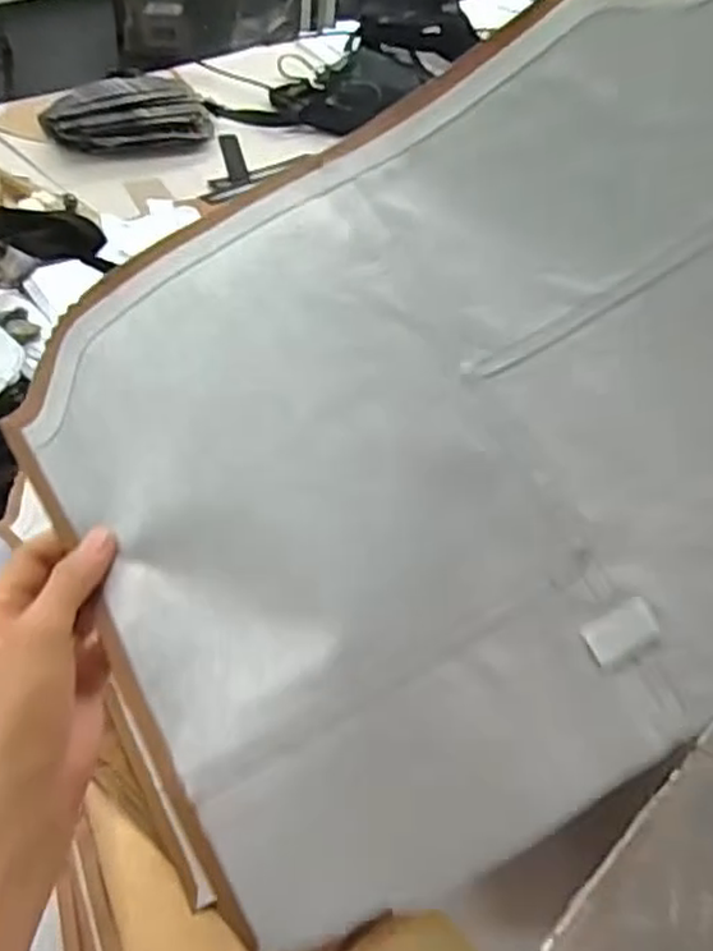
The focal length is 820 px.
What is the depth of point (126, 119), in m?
1.154
